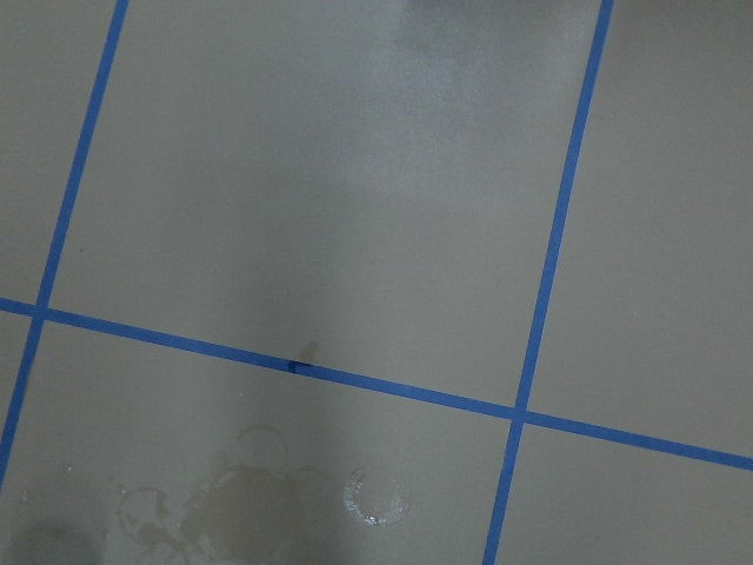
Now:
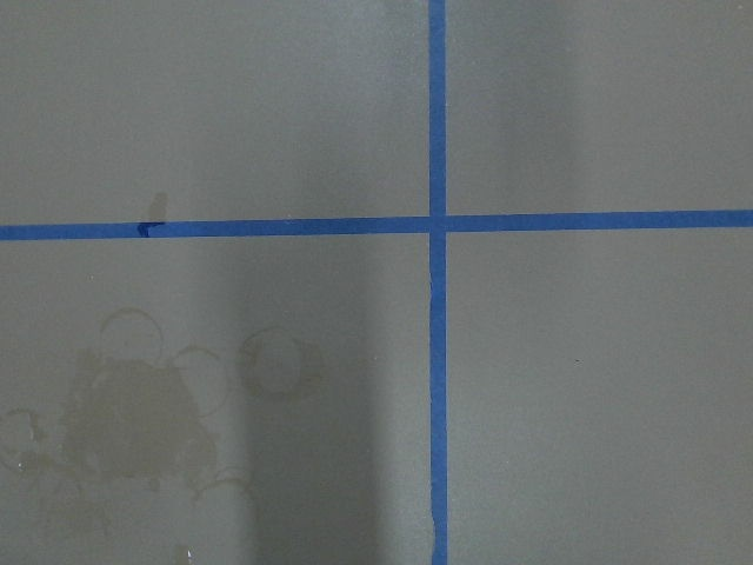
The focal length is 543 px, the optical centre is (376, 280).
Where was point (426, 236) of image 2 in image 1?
[508, 422]
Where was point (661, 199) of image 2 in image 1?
[678, 434]
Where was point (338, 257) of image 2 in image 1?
[439, 422]
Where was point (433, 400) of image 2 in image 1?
[487, 547]
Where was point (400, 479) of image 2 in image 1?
out of view
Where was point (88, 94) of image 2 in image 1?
[272, 252]
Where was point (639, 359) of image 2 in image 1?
[641, 546]
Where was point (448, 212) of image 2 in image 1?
[529, 408]
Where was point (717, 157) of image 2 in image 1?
[720, 412]
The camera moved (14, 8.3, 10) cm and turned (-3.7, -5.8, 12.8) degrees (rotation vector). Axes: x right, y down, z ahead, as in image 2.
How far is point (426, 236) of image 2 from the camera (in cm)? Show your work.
Match in image 1: (508, 422)
Lens distortion: small
Corrected for the turn = (508, 422) rotated by (3.7, 5.8, -12.8) degrees = (591, 350)
Shift in x = 591 - 426 = 165 px
Pixels from centre = 591 - 376 = 215 px
Depth = (focal length * move right - pixels from centre * move ahead) / shift = (543 * 14 - 215 * 10) / 165 = (7602 - 2150) / 165 = 5452 / 165 = 33.0 cm
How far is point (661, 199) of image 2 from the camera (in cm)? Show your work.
Match in image 1: (678, 434)
Lens distortion: small
Corrected for the turn = (678, 434) rotated by (3.7, 5.8, -12.8) degrees = (775, 326)
Shift in y = 326 - 199 = 127 px
Pixels from centre = 326 - 280 = 46 px
Depth = (focal length * move down - pixels from centre * move ahead) / shift = (543 * 8.3 - 46 * 10) / 127 = (4506.9 - 460) / 127 = 4046.9 / 127 = 31.9 cm
